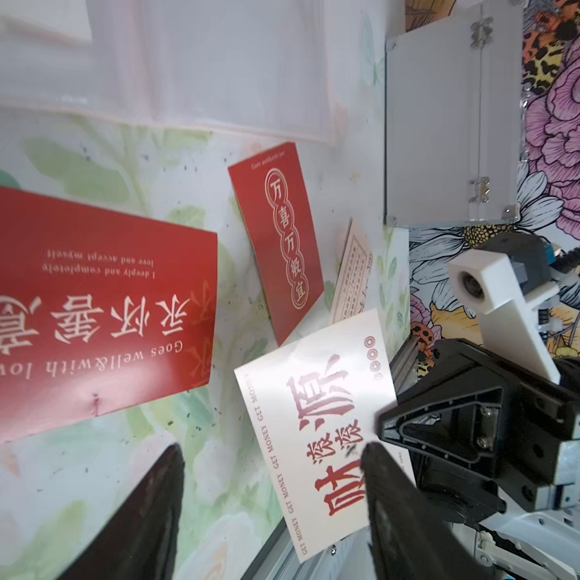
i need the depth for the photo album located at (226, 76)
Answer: 21.3 cm
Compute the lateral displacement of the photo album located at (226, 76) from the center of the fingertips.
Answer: left by 3.4 cm
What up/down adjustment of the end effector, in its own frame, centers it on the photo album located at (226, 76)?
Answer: up by 10.4 cm
